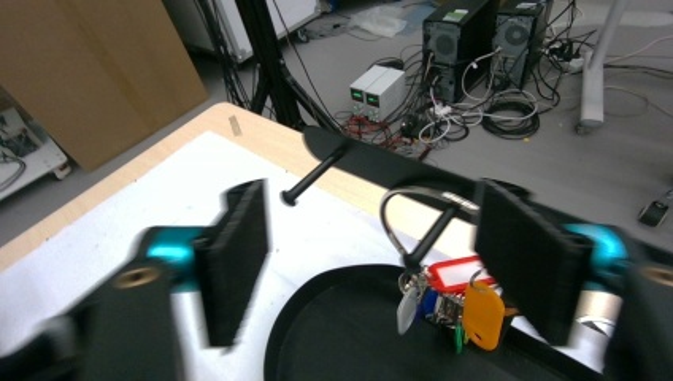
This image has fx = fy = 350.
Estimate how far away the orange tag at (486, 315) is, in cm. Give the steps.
Actual size ≈ 2.3 cm
Opposite edges: (464, 314), (502, 317)
Size in pixels = √((502 - 464)² + (317 - 314)²) = 38 px
Depth = focal length × actual size / size in pixels = 350 × 2.3 / 38 = 21.2 cm
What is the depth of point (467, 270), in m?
0.213
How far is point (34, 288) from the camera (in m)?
0.396
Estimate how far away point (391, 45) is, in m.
2.083
